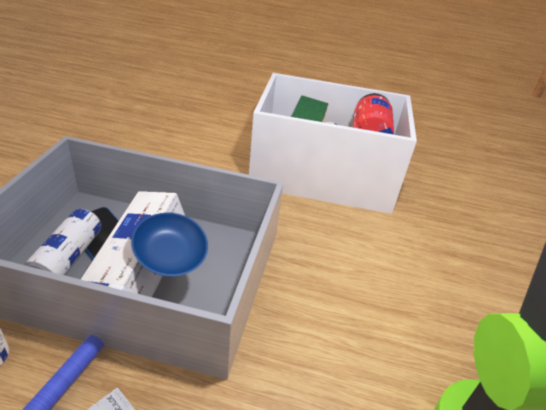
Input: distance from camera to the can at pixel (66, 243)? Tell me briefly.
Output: It's roughly 68.4 cm from the lens.
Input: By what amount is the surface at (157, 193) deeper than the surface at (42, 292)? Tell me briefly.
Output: 15.6 cm more distance.
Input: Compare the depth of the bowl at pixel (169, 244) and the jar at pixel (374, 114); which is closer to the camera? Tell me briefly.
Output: That would be the bowl.
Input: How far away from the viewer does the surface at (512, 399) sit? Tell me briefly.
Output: The surface at (512, 399) sits about 43.6 cm away.
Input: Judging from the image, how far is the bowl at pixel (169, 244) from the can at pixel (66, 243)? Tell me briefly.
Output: My estimate is 16.4 cm.
